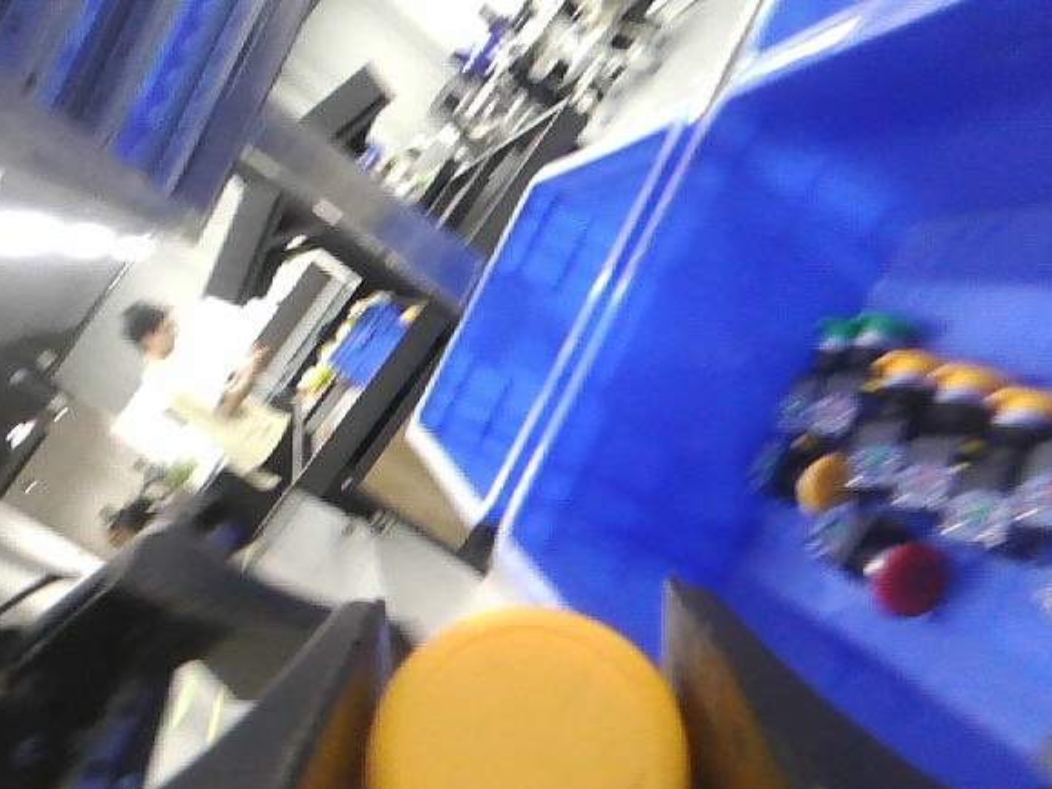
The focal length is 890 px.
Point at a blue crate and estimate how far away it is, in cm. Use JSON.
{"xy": [896, 162], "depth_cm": 52.2}
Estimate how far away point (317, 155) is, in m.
0.988
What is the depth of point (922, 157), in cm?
50.0
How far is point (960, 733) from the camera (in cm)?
40.3
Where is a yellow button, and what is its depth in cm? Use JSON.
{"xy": [527, 746], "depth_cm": 9.5}
